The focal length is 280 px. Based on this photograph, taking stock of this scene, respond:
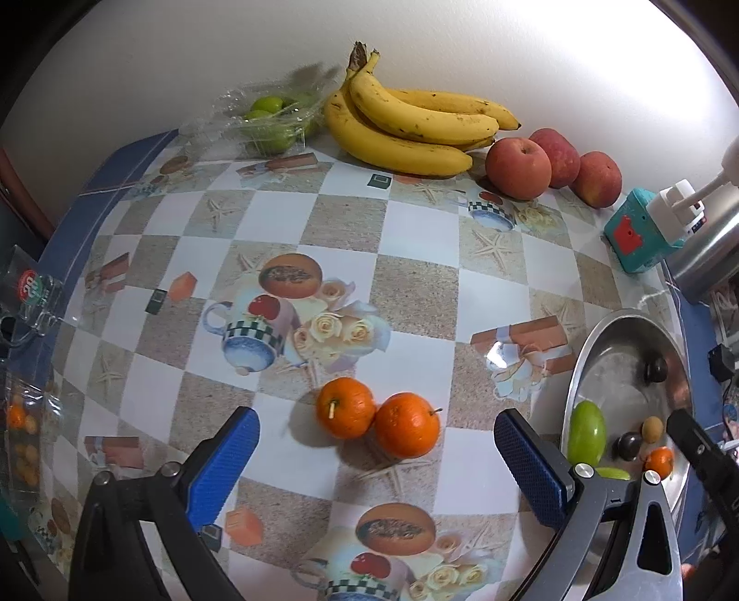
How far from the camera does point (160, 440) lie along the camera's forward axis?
0.162m

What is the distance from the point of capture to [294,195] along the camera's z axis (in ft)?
0.805

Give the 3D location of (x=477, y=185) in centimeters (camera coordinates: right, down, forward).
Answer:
(11.2, -15.2, 26.6)

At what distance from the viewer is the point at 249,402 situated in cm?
17.9

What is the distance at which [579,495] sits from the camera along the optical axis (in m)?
0.054

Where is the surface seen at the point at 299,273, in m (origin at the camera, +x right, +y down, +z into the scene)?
(-0.059, -0.041, 0.216)

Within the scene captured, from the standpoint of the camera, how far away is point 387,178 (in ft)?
0.851

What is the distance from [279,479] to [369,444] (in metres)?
0.066

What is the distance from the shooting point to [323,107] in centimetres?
24.0

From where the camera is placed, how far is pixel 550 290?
0.219m

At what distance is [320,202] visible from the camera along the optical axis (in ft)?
0.793

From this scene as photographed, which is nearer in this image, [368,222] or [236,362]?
[236,362]

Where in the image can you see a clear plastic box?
(22, 430)

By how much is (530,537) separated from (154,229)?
17.98 inches

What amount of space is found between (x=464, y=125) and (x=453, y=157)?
3.8 centimetres

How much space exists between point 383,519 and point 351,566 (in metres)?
0.043

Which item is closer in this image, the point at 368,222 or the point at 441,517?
the point at 441,517

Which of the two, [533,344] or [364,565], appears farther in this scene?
[533,344]
